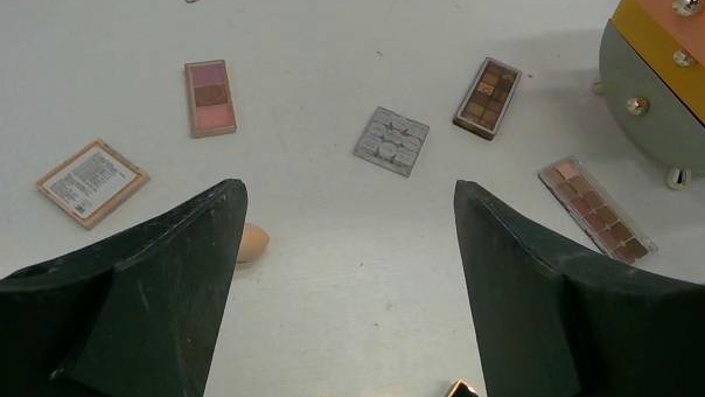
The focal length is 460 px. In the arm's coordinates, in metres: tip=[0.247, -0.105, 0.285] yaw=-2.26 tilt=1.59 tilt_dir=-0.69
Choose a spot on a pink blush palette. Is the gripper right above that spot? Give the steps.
Pink blush palette: at (208, 92)
Spot straight below the gripper: (302, 384)
Offset right in the picture ≈ -0.133 m
Offset up in the picture ≈ 0.287 m
Picture right, in the arm's axes = (cos(yaw), sin(yaw)) = (cos(-2.26), sin(-2.26)) = (-0.636, -0.772)
Picture up, in the arm's axes = (-sin(yaw), cos(yaw)) = (0.772, -0.636)
Move = offset right * picture right + offset up * picture up = -0.133 * (-0.636, -0.772) + 0.287 * (0.772, -0.636) = (0.306, -0.080) m
Target = tip + move = (0.247, -0.105) + (0.306, -0.080) = (0.553, -0.185) m
Distance to move = sqrt(0.306^2 + (-0.080)^2) = 0.316 m
Lined up (within 0.02 m)? 0.316 >= 0.02, so no
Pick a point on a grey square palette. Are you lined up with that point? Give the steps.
Grey square palette: at (392, 139)
Spot straight below the gripper: (302, 384)
Offset right in the picture ≈ 0.075 m
Offset up in the picture ≈ 0.242 m
Picture right, in the arm's axes = (cos(yaw), sin(yaw)) = (cos(-2.26), sin(-2.26)) = (-0.636, -0.772)
Picture up, in the arm's axes = (-sin(yaw), cos(yaw)) = (0.772, -0.636)
Move = offset right * picture right + offset up * picture up = 0.075 * (-0.636, -0.772) + 0.242 * (0.772, -0.636) = (0.139, -0.212) m
Target = tip + move = (0.247, -0.105) + (0.139, -0.212) = (0.386, -0.317) m
Distance to move = sqrt(0.139^2 + (-0.212)^2) = 0.254 m
Lined up (within 0.02 m)? 0.254 >= 0.02, so no
